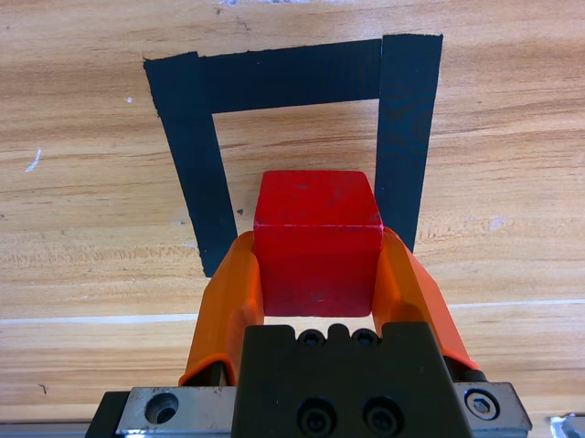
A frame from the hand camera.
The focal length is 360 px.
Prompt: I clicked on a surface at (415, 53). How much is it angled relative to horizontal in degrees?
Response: about 1°

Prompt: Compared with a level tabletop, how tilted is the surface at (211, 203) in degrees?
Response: about 0°

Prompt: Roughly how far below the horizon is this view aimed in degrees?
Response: about 56°

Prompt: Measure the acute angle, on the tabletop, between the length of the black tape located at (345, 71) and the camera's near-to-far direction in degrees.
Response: about 82°

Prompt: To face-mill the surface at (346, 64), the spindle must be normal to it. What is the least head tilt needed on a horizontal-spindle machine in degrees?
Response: about 90°

